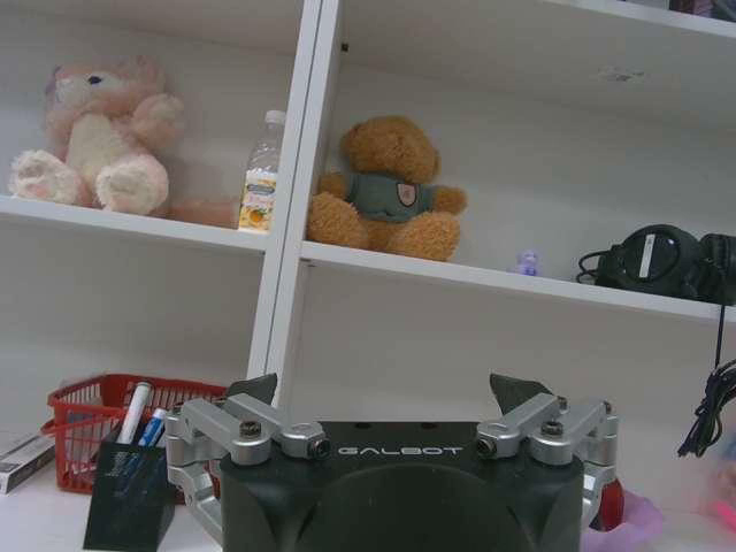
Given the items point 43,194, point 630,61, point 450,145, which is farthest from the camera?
point 450,145

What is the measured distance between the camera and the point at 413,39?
2.113 ft

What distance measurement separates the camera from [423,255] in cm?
54.6

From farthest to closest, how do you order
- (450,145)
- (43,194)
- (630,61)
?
(450,145) > (630,61) > (43,194)

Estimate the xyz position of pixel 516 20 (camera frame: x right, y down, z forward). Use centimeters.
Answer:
(19.6, -33.0, 56.6)

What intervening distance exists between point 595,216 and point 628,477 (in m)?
0.45

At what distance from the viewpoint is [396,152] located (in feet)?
2.08

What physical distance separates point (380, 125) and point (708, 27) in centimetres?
41.9

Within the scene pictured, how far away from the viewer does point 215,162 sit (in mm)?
727

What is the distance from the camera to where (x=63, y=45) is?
71.1 cm

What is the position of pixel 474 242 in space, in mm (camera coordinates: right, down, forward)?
(187, -63, 756)

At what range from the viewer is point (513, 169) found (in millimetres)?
761

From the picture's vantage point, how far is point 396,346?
0.74 m

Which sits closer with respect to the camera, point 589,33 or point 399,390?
point 589,33

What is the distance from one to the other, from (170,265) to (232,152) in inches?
8.15

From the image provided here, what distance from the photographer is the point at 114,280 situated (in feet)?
2.33

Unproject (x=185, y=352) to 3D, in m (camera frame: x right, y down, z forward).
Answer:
(-0.282, 0.116, 0.714)

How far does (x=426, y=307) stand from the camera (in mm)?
743

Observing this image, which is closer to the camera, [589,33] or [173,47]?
[589,33]

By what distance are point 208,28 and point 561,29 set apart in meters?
0.51

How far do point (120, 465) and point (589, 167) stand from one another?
807 millimetres

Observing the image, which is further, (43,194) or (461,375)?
(461,375)

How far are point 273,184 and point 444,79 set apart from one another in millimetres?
385
